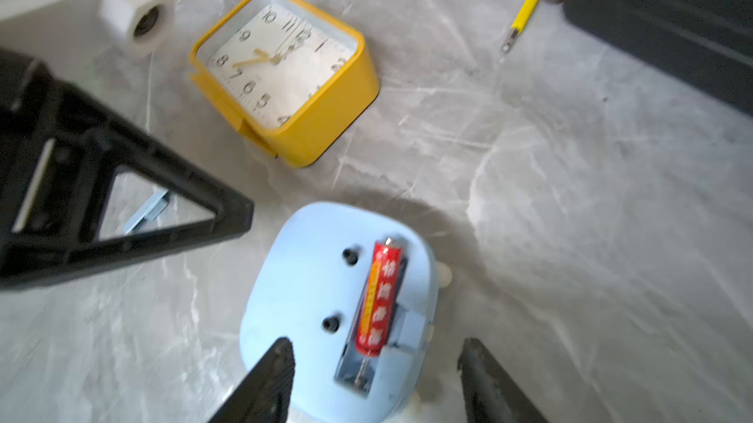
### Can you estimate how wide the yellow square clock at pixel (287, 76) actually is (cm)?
10.6 centimeters

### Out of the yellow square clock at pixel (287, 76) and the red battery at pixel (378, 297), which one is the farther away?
The yellow square clock

